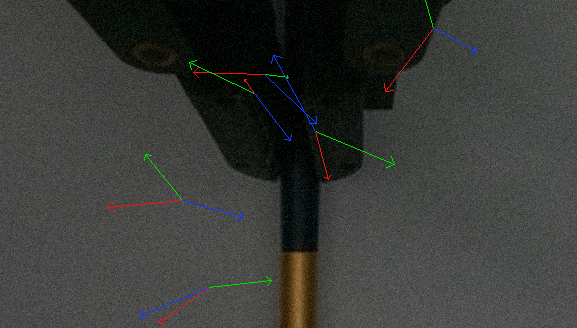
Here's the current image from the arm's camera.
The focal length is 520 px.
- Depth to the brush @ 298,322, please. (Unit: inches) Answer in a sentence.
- The distance between the camera and the brush @ 298,322 comes out to 3.7 in.
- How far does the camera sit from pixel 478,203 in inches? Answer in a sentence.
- The estimated depth of pixel 478,203 from the camera is 4.2 in.
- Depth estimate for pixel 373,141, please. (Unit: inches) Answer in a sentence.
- Pixel 373,141 sits 4.3 in from the camera.
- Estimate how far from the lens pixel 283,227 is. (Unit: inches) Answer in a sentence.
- The distance between the lens and pixel 283,227 is 4.0 in.
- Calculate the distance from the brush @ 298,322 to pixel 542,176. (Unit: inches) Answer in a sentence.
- As the crow flies, the brush @ 298,322 to pixel 542,176 is 2.4 in.
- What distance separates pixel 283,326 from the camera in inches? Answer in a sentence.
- The range from the camera to pixel 283,326 is 4.1 in.
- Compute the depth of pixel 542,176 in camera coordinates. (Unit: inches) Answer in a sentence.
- The camera sees pixel 542,176 at a depth of 4.2 in.
